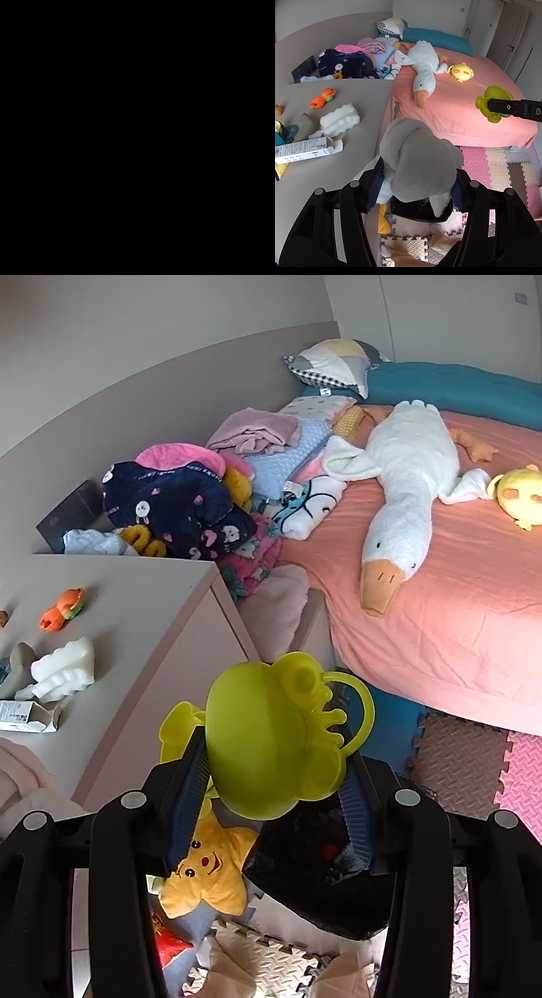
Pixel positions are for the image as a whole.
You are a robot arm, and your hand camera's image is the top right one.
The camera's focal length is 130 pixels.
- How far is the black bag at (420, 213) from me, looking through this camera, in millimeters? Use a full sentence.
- From the viewpoint of this photo, the black bag at (420, 213) is 719mm away.
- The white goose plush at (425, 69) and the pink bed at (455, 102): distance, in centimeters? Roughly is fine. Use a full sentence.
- The actual distance between the white goose plush at (425, 69) and the pink bed at (455, 102) is close to 31cm.
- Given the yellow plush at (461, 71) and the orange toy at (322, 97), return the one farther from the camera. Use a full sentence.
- Of the yellow plush at (461, 71) and the orange toy at (322, 97), the more distant from the viewpoint is the yellow plush.
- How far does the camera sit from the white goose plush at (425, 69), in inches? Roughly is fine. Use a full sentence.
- From the viewpoint of this photo, the white goose plush at (425, 69) is 31in away.
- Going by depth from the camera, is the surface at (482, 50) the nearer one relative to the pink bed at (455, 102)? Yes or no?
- No
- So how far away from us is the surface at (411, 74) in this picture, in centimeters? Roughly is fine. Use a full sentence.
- From the lens, the surface at (411, 74) is about 87cm away.
